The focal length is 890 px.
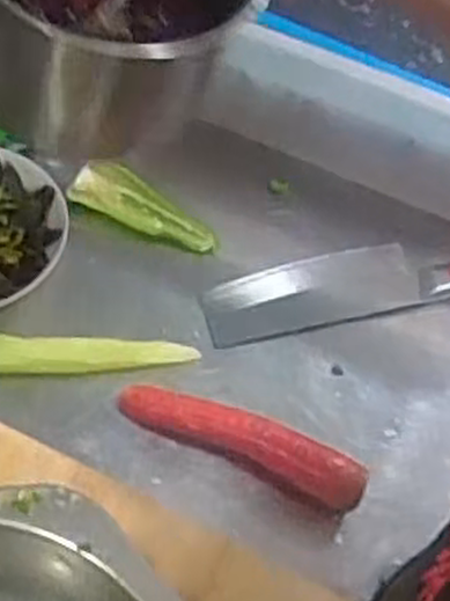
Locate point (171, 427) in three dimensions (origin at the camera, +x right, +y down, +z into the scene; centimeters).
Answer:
(-4.2, 9.8, 69.5)

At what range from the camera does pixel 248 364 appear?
75.0cm

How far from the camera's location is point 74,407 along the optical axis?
2.322ft

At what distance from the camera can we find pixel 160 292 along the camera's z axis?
2.526 feet

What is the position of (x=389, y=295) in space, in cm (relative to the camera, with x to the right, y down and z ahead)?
(14.2, -0.5, 80.5)

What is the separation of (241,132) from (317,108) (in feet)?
0.261

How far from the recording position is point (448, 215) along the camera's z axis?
876 mm

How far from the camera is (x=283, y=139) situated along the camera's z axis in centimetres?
84.0

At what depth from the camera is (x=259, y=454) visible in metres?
0.687

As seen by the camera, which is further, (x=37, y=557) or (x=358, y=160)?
(x=358, y=160)

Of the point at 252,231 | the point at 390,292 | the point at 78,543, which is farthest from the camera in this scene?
the point at 252,231

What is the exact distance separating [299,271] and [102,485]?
270 millimetres

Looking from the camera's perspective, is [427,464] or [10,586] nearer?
[10,586]

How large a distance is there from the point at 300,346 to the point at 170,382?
0.119 metres

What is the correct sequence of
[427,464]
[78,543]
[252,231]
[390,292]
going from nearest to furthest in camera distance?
[78,543] → [427,464] → [390,292] → [252,231]

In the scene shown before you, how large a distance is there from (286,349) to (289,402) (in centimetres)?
4.9

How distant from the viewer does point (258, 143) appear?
2.775 feet

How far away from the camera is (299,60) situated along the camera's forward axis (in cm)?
74.2

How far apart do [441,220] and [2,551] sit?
532 millimetres

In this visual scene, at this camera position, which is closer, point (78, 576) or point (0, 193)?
point (78, 576)

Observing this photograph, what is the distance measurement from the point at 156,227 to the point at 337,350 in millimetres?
190

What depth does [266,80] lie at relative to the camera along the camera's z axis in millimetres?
762

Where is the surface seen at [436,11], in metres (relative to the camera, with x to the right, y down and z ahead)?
(0.118, -0.162, 0.509)
